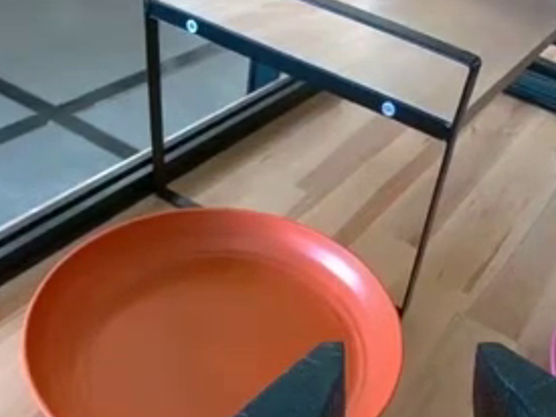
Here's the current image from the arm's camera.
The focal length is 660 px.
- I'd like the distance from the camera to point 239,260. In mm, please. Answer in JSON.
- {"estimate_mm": 427}
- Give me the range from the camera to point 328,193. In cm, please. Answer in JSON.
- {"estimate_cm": 51.9}
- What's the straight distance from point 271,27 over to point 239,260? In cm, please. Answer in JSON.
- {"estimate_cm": 14.4}
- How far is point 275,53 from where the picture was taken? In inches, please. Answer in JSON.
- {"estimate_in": 14.3}
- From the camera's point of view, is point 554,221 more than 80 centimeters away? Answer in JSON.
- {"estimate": false}
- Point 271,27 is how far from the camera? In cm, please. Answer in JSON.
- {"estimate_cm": 38.6}
